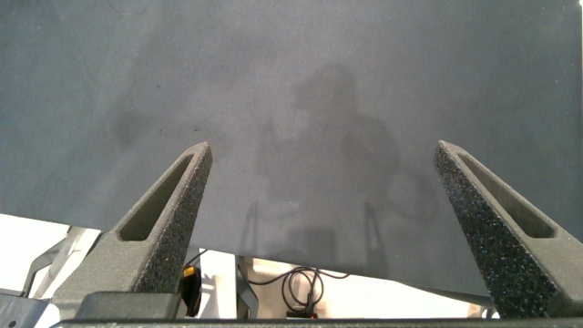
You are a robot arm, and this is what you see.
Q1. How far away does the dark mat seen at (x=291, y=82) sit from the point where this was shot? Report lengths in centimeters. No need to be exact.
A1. 29 cm.

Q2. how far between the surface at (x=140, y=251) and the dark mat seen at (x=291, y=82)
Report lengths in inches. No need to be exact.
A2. 9 in.

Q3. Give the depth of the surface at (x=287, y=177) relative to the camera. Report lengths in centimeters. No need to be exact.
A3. 27 cm.

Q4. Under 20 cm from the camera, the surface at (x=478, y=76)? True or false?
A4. False.

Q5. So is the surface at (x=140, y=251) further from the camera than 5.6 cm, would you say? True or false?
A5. True.

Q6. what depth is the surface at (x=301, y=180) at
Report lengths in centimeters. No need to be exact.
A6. 27 cm.

